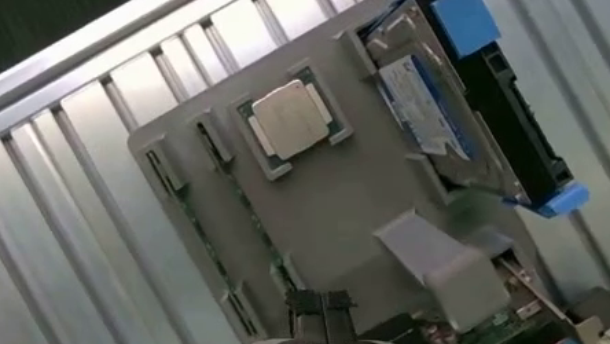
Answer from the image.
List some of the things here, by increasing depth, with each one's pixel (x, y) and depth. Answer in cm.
gray plastic part: [465, 284], 23.4 cm
gray plastic part: [421, 163], 33.9 cm
gray plastic part: [349, 40], 34.2 cm
gray plastic part: [164, 171], 34.4 cm
gray plastic part: [241, 295], 34.6 cm
gray plastic part: [492, 242], 34.6 cm
gray plastic part: [205, 124], 34.7 cm
gray plastic part: [272, 172], 35.7 cm
gray plastic part: [337, 112], 36.0 cm

